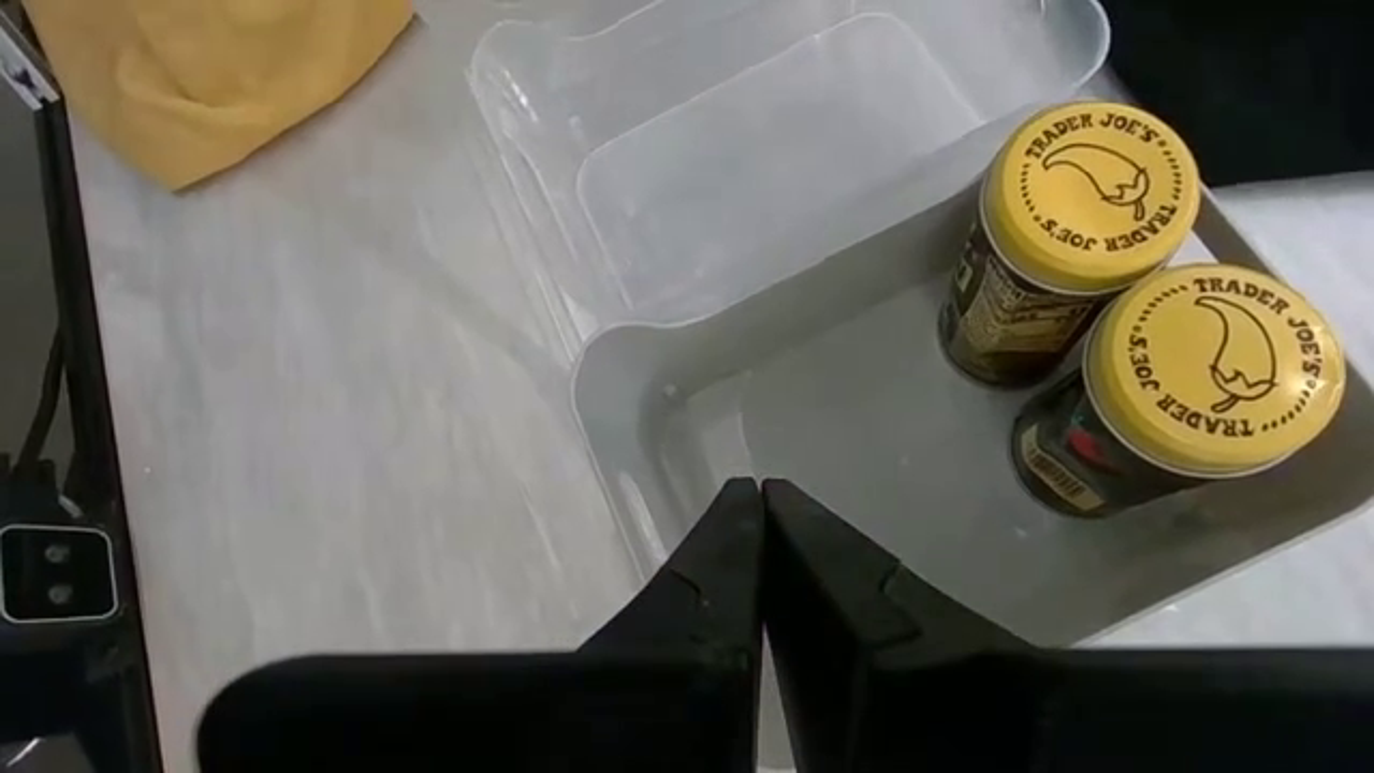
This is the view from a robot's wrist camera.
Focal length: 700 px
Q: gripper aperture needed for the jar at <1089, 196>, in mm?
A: 44mm
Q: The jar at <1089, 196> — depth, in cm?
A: 17cm
